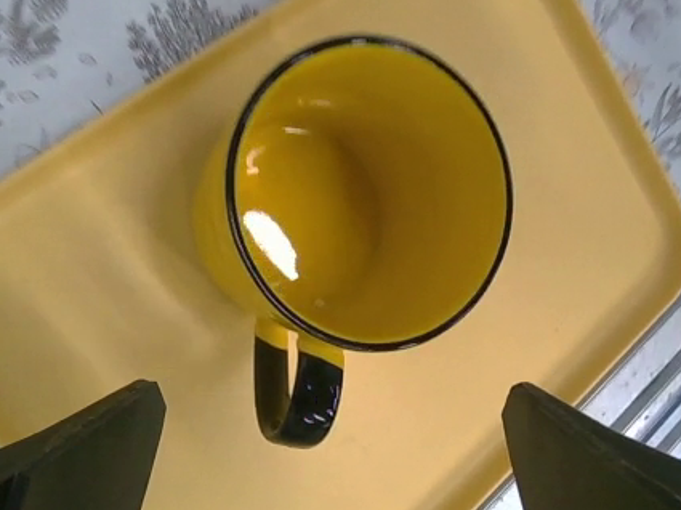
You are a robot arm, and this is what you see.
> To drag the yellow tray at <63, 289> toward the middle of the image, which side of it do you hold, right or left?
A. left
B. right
B.
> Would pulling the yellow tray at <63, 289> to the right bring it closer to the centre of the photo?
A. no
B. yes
B.
